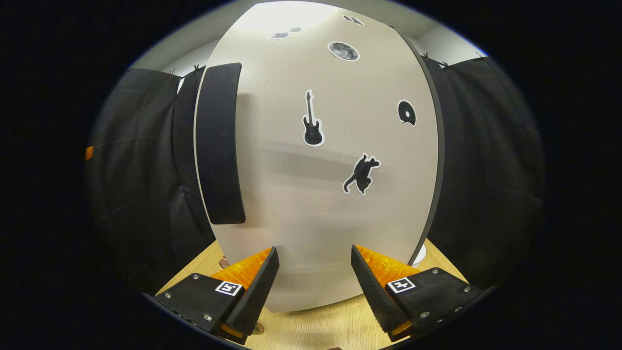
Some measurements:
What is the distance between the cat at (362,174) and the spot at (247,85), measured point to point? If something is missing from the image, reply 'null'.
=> 15 cm
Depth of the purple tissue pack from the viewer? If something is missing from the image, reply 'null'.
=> null
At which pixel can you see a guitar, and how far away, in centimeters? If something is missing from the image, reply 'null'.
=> (312,122), 13 cm
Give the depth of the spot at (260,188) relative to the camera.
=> 13 cm
